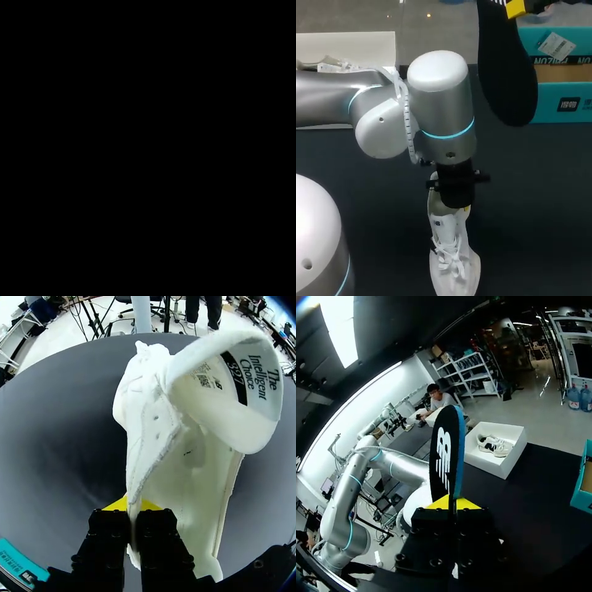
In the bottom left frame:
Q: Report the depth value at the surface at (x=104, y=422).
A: 20.1 centimetres
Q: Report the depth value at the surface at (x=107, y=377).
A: 21.1 centimetres
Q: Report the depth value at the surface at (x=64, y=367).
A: 22.0 centimetres
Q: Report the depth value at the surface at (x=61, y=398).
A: 20.9 centimetres
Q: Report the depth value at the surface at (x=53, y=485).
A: 19.0 centimetres
